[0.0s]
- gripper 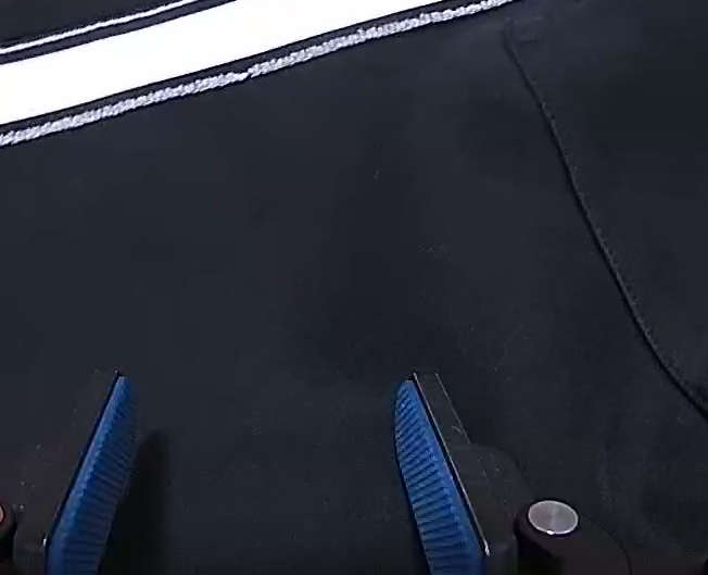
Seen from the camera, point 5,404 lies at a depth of 145 millimetres.
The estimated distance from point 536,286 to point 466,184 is 33 millimetres.
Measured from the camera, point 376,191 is 168 millimetres away.
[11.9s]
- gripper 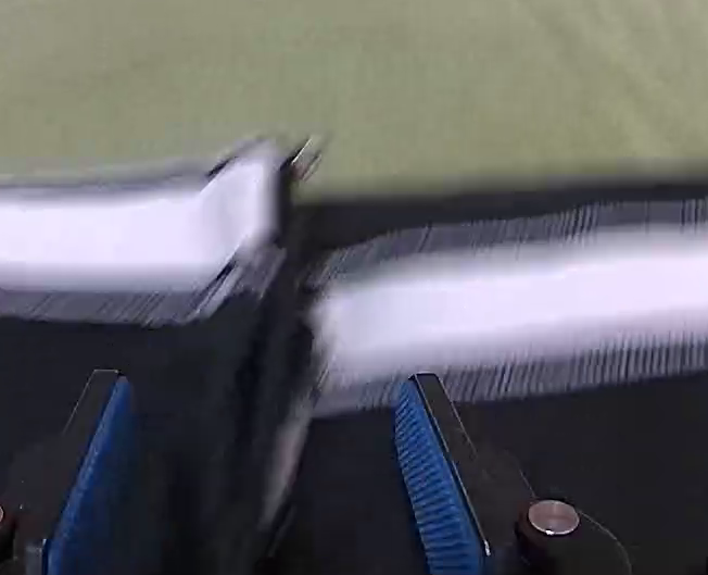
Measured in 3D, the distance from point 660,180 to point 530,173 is 57 millimetres.
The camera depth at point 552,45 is 273 millimetres.
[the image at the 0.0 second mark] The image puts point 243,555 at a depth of 124 millimetres.
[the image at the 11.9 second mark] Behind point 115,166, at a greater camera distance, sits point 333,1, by 49 millimetres.
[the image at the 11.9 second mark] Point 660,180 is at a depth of 185 millimetres.
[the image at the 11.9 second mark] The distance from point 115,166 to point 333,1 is 137 millimetres.
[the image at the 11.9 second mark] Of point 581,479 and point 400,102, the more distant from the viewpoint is point 400,102.
